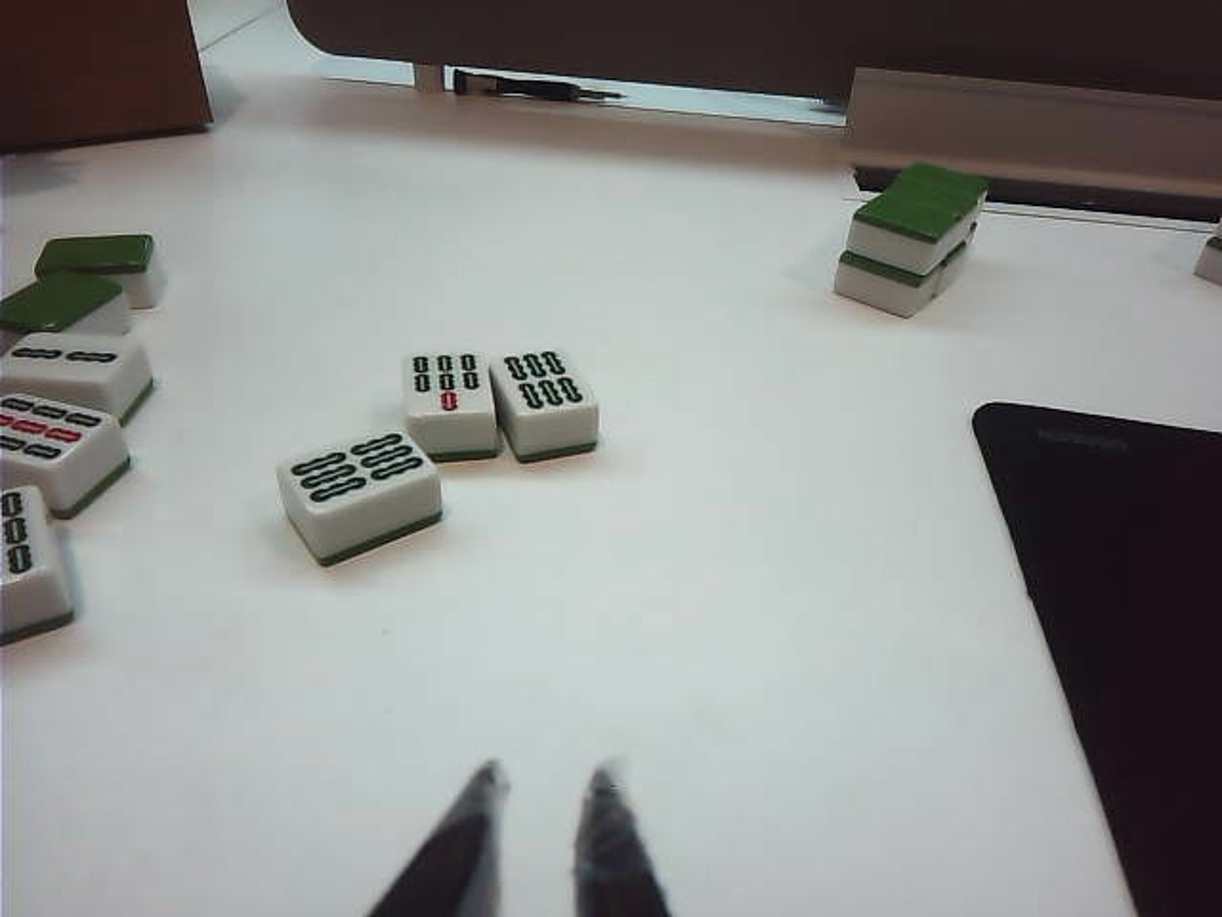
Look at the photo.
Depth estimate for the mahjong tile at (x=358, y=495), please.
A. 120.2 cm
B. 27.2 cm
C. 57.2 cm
B
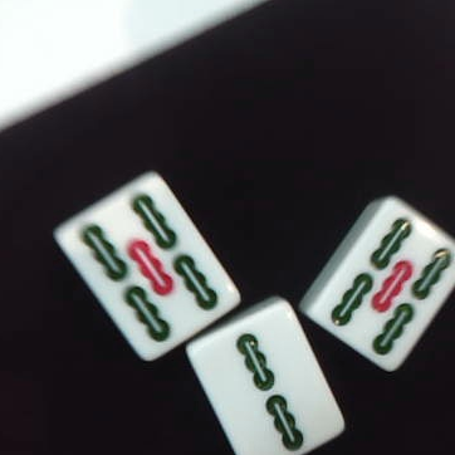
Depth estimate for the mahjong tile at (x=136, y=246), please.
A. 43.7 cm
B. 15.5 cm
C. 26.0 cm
B
